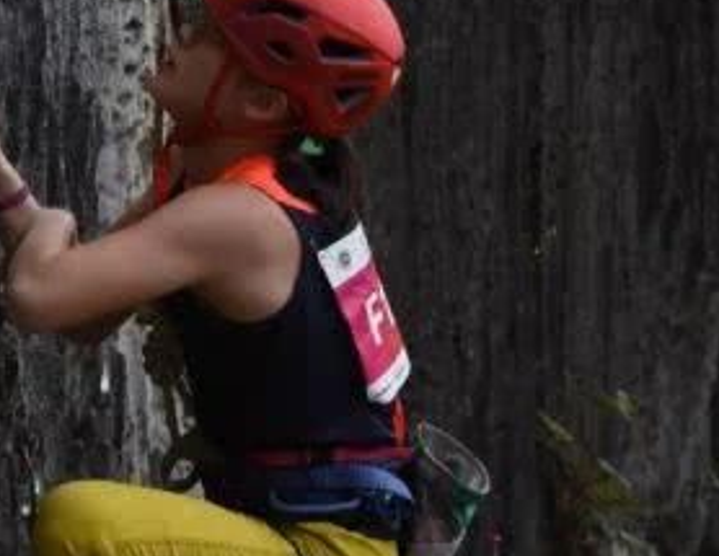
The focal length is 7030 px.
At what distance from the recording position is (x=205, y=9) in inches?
351

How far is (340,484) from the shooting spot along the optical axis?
9.13 m

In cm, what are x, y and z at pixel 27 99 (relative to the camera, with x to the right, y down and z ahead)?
(-46, -25, 976)

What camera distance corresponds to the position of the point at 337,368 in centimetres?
904

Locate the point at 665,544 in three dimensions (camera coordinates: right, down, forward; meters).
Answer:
(0.82, 0.71, 18.75)

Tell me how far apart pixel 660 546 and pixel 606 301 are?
4.30 feet

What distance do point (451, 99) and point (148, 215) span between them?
666 centimetres

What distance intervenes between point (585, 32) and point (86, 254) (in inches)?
340

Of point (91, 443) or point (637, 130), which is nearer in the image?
point (91, 443)

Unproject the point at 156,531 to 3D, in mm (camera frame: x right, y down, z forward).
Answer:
(-254, 317, 8800)

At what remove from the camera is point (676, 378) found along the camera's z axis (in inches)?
737

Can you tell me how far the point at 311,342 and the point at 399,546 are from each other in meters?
0.66

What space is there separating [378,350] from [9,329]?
0.65 meters

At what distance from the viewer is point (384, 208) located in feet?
48.3

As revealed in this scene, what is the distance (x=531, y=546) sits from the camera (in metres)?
16.5

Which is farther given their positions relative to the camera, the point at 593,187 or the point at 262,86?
the point at 593,187

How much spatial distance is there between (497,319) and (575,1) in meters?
1.24

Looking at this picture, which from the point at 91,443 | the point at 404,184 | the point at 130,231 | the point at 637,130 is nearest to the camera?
the point at 130,231

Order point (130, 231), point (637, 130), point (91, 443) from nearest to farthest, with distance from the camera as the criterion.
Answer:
point (130, 231)
point (91, 443)
point (637, 130)

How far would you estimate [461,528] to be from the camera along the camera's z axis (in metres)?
9.59

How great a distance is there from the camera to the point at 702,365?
19.1m

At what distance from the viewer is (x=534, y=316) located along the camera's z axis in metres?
16.4

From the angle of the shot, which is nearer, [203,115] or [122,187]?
[203,115]
